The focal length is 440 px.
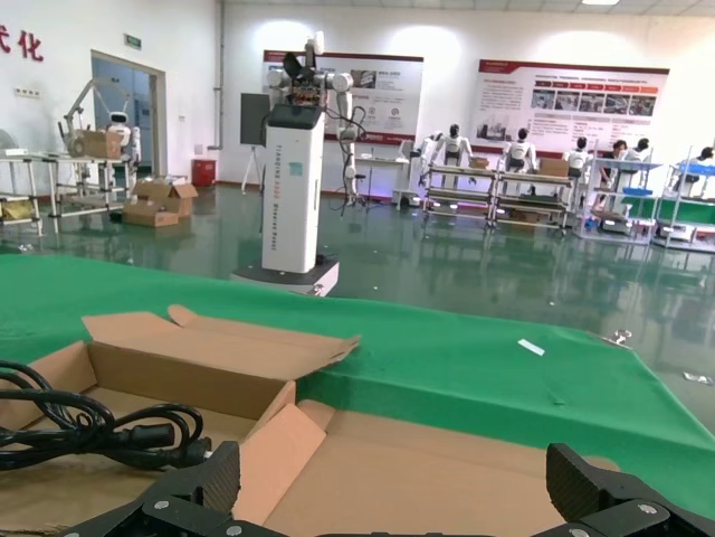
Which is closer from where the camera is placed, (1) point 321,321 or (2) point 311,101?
(1) point 321,321

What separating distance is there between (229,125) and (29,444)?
23.253 ft

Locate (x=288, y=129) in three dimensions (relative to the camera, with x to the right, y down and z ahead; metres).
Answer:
(-0.391, -0.780, 2.405)

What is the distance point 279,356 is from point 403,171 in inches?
236.85

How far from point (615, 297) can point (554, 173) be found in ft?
8.728

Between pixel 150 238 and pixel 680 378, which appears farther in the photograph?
pixel 150 238

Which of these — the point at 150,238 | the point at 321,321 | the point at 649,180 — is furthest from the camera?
the point at 649,180

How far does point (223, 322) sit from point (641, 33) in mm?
6987

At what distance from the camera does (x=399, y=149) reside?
20.925 ft

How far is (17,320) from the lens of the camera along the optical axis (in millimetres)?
631

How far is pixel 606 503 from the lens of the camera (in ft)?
0.379

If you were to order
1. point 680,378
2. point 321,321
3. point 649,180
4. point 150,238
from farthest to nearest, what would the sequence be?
1. point 649,180
2. point 150,238
3. point 680,378
4. point 321,321

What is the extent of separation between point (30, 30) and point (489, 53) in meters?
5.376

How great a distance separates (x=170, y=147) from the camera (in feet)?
20.441

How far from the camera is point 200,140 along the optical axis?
669.6cm

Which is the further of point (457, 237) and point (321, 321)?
point (457, 237)

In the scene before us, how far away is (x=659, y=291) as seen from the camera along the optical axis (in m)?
3.697

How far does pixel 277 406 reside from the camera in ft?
1.294

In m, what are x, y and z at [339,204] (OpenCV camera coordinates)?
(-0.292, -0.940, 6.160)

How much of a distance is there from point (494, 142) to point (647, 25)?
91.55 inches

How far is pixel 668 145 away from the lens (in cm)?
566.6

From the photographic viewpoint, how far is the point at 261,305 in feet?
2.532

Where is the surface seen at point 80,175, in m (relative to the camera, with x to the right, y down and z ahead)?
(-3.078, -1.060, 4.783)
